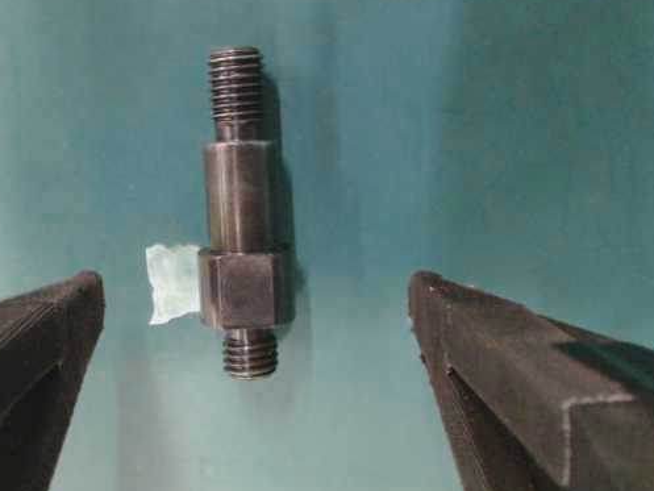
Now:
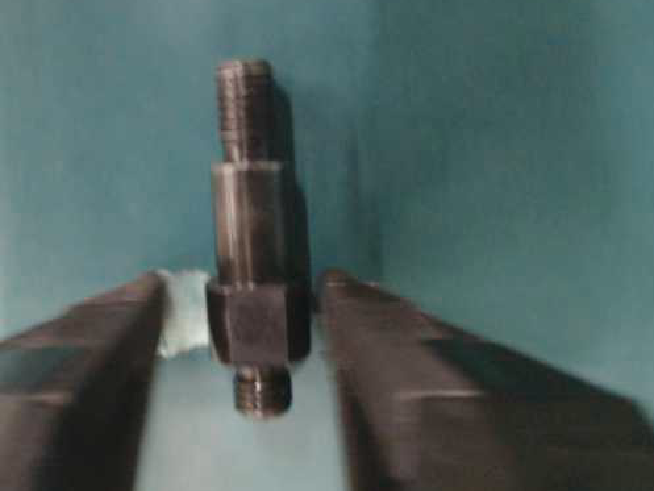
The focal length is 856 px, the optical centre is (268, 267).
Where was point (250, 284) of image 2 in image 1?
[239, 253]
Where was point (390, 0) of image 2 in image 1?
out of view
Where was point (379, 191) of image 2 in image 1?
[359, 170]
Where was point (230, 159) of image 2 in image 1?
[223, 139]
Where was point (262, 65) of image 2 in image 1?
[252, 52]
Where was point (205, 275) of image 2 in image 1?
[198, 247]
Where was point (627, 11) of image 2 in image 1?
[584, 9]
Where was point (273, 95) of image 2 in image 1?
[262, 80]
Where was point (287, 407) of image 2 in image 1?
[274, 367]
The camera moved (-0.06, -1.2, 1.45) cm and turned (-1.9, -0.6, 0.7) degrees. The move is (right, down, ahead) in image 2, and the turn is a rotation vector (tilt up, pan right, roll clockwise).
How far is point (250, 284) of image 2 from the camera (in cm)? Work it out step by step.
Same point in image 1: (239, 253)
Lens distortion: small
Corrected for the turn = (239, 253) rotated by (1.9, 0.6, -0.7) degrees = (248, 225)
Shift in y = 225 - 284 = -59 px
Pixels from centre = 225 - 267 = -42 px
Depth = (focal length * move down - pixels from centre * move ahead) / shift = (856 * (-1.2) - (-42) * 1.45) / (-59) = (-1027.2 - (-60.9)) / (-59) = -966.3 / (-59) = 16.4 cm
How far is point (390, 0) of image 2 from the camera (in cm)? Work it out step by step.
Same point in image 1: out of view, so can't triangulate
Depth by eye: about 15.8 cm
